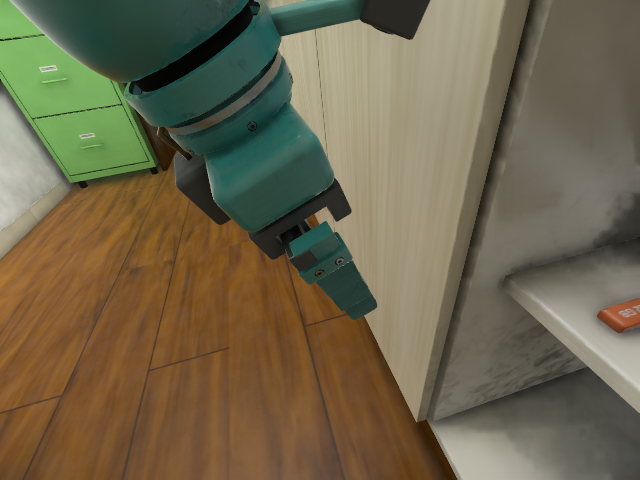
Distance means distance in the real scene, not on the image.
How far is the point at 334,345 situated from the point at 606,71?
2.092 ft

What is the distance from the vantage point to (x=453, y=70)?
0.203 metres

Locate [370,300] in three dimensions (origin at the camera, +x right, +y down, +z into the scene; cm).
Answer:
(3.2, 3.9, 18.5)

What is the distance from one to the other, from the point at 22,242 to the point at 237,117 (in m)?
1.700

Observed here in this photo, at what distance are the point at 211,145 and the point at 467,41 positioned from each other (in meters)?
0.176

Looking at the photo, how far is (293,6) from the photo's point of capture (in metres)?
0.114

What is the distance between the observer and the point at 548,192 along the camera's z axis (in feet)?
0.756

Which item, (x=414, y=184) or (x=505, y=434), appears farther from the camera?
(x=505, y=434)

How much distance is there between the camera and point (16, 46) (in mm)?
1288

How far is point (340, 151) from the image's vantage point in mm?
522

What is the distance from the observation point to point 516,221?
24.0cm

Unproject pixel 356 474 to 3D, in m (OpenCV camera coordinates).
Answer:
(0.062, 0.396, 0.489)

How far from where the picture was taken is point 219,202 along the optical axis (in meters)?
0.111

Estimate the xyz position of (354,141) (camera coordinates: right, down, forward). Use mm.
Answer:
(52, -149, 437)

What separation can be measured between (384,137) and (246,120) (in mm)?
251

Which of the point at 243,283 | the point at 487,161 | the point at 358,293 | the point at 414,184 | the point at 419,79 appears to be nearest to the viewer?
the point at 358,293

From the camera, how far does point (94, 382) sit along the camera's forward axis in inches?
26.79

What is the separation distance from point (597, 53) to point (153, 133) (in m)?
1.967

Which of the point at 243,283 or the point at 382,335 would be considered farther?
the point at 243,283

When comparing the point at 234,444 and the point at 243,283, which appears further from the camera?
the point at 243,283

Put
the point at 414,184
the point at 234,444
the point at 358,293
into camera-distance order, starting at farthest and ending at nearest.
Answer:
1. the point at 234,444
2. the point at 414,184
3. the point at 358,293

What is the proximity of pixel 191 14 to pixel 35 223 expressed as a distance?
1839 millimetres

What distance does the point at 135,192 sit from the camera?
1563 millimetres
